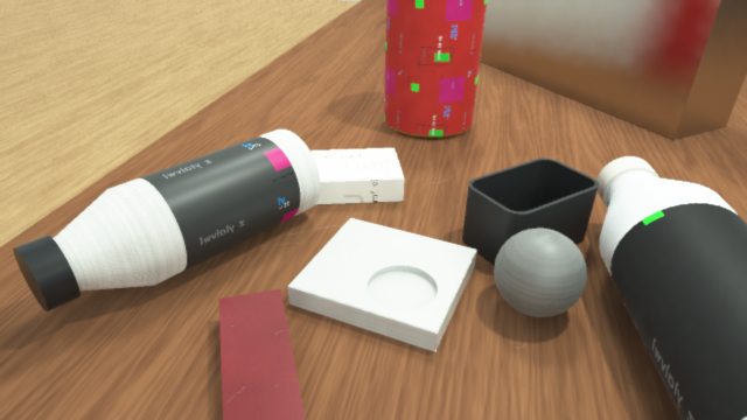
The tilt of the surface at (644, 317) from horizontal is 87 degrees.
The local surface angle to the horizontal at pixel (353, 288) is 0 degrees.
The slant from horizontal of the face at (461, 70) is 90 degrees.
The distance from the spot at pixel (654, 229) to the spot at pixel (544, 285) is 5 cm.
